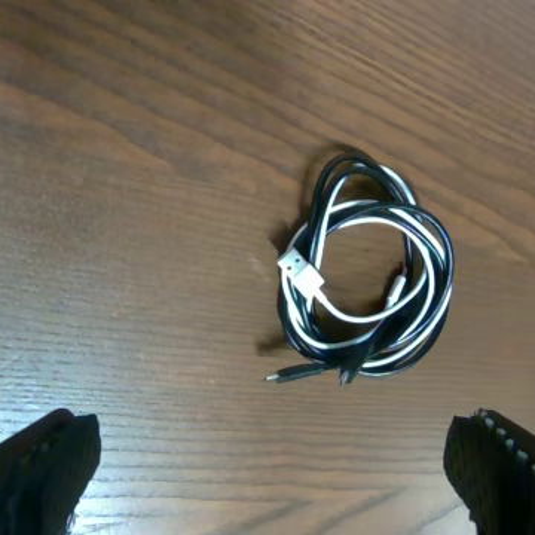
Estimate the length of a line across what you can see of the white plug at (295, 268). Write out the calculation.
True size ≈ 2.6 cm
Edges: (282, 255), (317, 290)
Size in the image = √((317 − 282)² + (290 − 255)²) = 49 px
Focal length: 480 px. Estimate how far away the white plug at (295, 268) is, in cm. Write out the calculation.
Depth = focal length × true size ÷ size in the image = 480 × 2.6 ÷ 49 = 25.5 cm
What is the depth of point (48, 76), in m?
0.205
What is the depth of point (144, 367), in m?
0.244
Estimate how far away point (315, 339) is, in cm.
27.2
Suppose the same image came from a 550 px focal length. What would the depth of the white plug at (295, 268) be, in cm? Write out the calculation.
Depth = focal length × true size ÷ size in the image = 550 × 2.6 ÷ 49 = 29.2 cm
